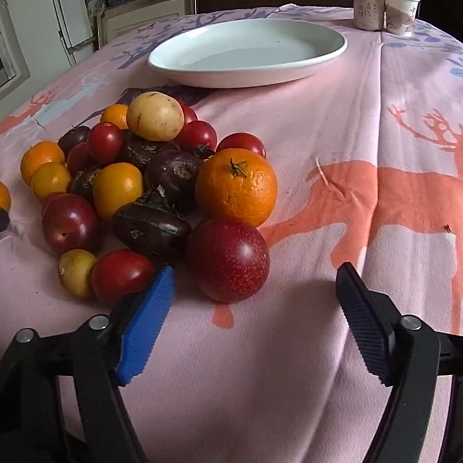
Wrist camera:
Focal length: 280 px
Question: Exchanging the red tomato located at (121, 274) with the dark red plum located at (228, 259), does the red tomato located at (121, 274) travel toward the image's right or left side?
Answer: Right

Question: Is it false that the pink deer-print cloth located at (436, 204) sits right of the photo's centre?
Answer: No

